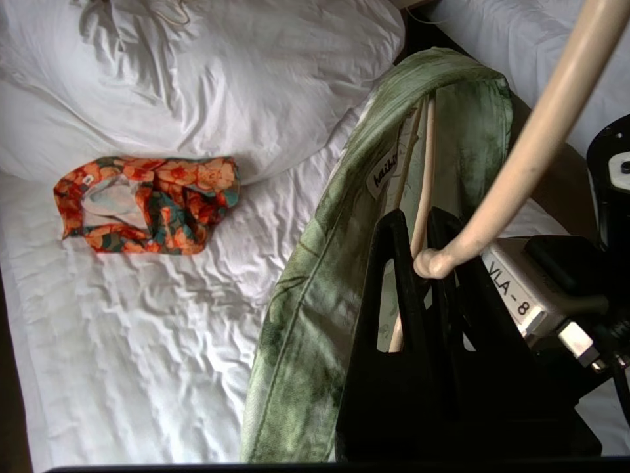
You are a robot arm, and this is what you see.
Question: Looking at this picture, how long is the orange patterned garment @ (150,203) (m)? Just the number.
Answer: 0.444

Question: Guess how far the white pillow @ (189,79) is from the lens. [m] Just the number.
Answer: 0.967

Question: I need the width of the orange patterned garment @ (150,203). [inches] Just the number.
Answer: 9.0

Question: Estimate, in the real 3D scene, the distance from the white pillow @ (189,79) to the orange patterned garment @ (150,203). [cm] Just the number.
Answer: 29.7

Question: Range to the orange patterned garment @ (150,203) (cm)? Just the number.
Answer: 96.6

